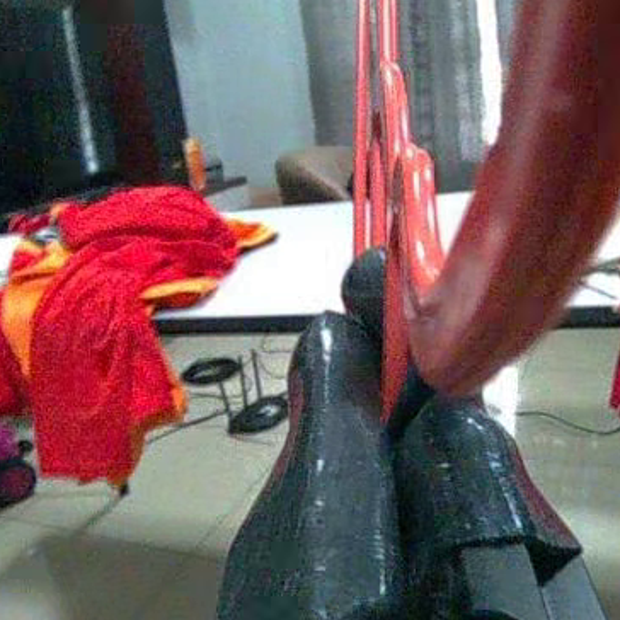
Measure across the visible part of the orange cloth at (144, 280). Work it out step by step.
Real size ≈ 33.6 cm
Endpoints: (30, 409), (209, 208)
Size in the image = √((209 - 30)² + (409 - 208)²) = 269 px
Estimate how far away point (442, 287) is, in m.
0.065
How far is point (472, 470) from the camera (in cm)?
6.8
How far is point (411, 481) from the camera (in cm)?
7.0
